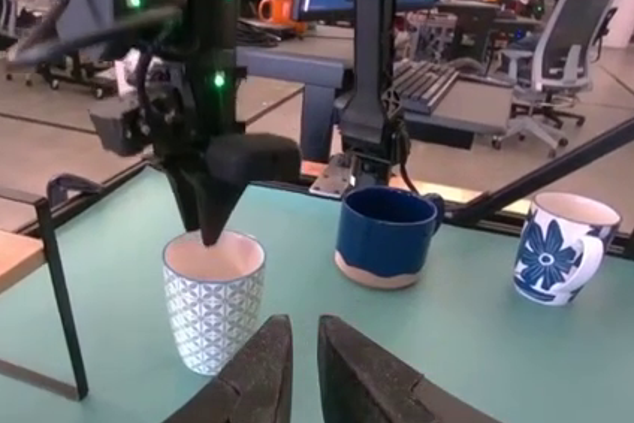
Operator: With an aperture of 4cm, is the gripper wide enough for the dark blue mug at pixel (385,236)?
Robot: nope
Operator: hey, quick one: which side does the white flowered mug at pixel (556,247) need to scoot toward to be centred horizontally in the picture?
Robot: left
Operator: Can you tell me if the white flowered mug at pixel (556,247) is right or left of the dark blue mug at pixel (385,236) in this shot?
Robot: right
